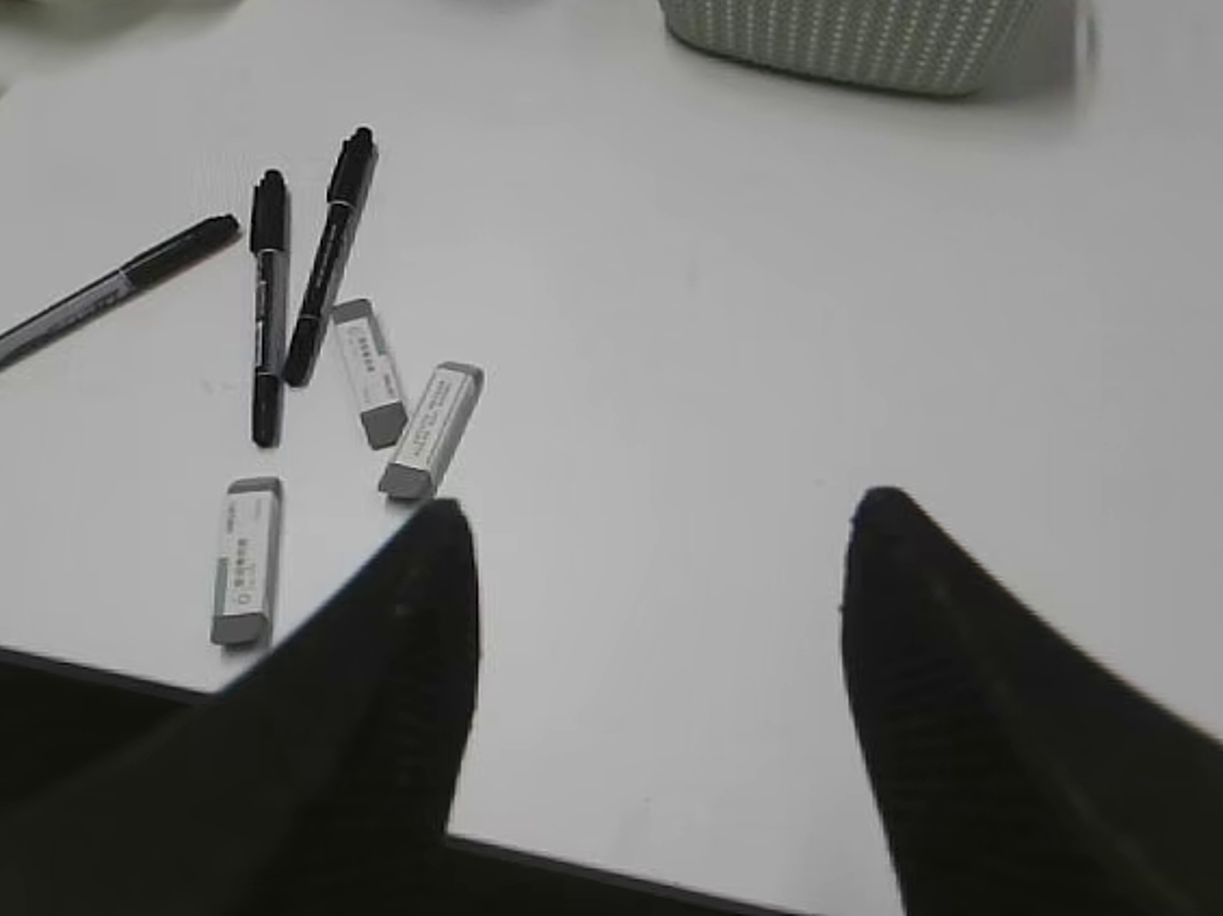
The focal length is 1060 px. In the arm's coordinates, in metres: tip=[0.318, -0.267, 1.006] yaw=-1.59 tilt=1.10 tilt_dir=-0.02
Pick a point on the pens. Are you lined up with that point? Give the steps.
Pens: pixel (330, 245)
Spot straight below the gripper: below the image
Gap right in the image ≈ -0.125 m
Gap up in the image ≈ 0.243 m
Image right, in the arm's axes = (cos(yaw), sin(yaw)) = (cos(-1.59), sin(-1.59)) = (-0.019, -1.000)
Image up, in the arm's axes = (-sin(yaw), cos(yaw)) = (1.000, -0.019)
Move = gap right * image right + gap up * image up = -0.125 * (-0.019, -1.000) + 0.243 * (1.000, -0.019) = (0.245, 0.120) m
Goal = tip + move = (0.318, -0.267) + (0.245, 0.120) = (0.563, -0.147) m
Length of the move = sqrt(0.245^2 + 0.120^2) = 0.273 m
Lined up (within 0.02 m)? 0.273 >= 0.02, so no
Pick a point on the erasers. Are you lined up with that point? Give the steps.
Erasers: pixel (431, 425)
Spot straight below the gripper: below the image
Gap right in the image ≈ -0.075 m
Gap up in the image ≈ 0.158 m
Image right, in the arm's axes = (cos(yaw), sin(yaw)) = (cos(-1.59), sin(-1.59)) = (-0.019, -1.000)
Image up, in the arm's axes = (-sin(yaw), cos(yaw)) = (1.000, -0.019)
Move = gap right * image right + gap up * image up = -0.075 * (-0.019, -1.000) + 0.158 * (1.000, -0.019) = (0.159, 0.072) m
Goal = tip + move = (0.318, -0.267) + (0.159, 0.072) = (0.477, -0.195) m
Length of the move = sqrt(0.159^2 + 0.072^2) = 0.175 m
Lined up (within 0.02 m)? 0.175 >= 0.02, so no
